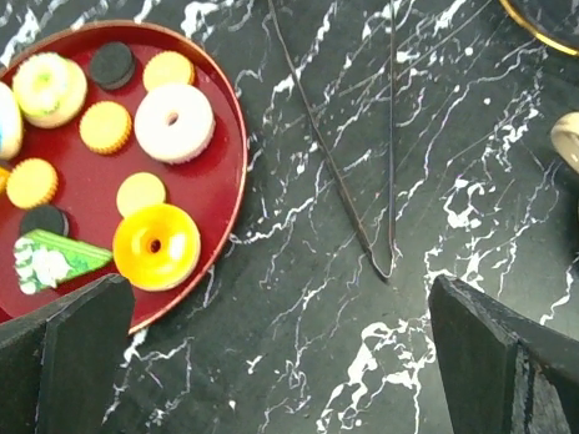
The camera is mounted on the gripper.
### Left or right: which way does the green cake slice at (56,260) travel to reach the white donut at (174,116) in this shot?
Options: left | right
right

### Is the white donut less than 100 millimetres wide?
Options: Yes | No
Yes

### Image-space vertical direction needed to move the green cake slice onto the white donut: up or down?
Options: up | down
up

